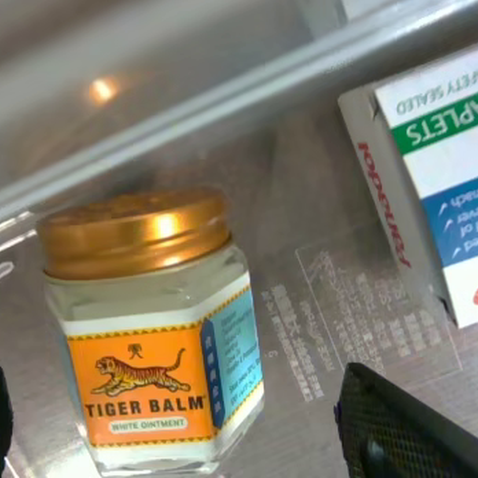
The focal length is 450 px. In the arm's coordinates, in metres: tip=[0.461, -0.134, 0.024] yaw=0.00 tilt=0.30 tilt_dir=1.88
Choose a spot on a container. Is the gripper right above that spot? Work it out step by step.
Container: at (147, 279)
Where the gripper would land: (175, 389)
Gap right in the picture ≈ -0.006 m
Gap up in the picture ≈ 0.025 m
Picture right, in the arm's axes = (cos(yaw), sin(yaw)) = (cos(0.00), sin(0.00)) = (1.000, 0.000)
Picture up, in the arm's axes = (-sin(yaw), cos(yaw)) = (0.000, 1.000)
Move = gap right * picture right + gap up * picture up = -0.006 * (1.000, 0.000) + 0.025 * (0.000, 1.000) = (-0.006, 0.025) m
New position = tip + move = (0.461, -0.134) + (-0.006, 0.025) = (0.455, -0.109) m
Distance to move = sqrt((-0.006)^2 + 0.025^2) = 0.026 m
Lined up (within 0.02 m)? 0.026 >= 0.02, so no
